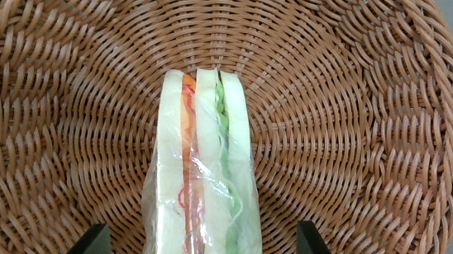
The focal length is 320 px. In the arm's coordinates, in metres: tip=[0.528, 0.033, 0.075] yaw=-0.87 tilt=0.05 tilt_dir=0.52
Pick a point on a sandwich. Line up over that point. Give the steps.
Sandwich: at (202, 187)
Where the gripper would land: (201, 212)
Gap right in the picture ≈ 0.002 m
Gap up in the picture ≈ 0.016 m
Picture right, in the arm's axes = (cos(yaw), sin(yaw)) = (cos(-0.87), sin(-0.87)) = (0.645, -0.764)
Picture up, in the arm's axes = (-sin(yaw), cos(yaw)) = (0.764, 0.645)
Move = gap right × picture right + gap up × picture up = 0.002 × (0.645, -0.764) + 0.016 × (0.764, 0.645) = (0.014, 0.009) m
Target = tip + move = (0.528, 0.033) + (0.014, 0.009) = (0.542, 0.042) m
Length of the move = √(0.014² + 0.009²) = 0.017 m
Lined up before moving (within 0.02 m)? 0.017 < 0.02, so yes
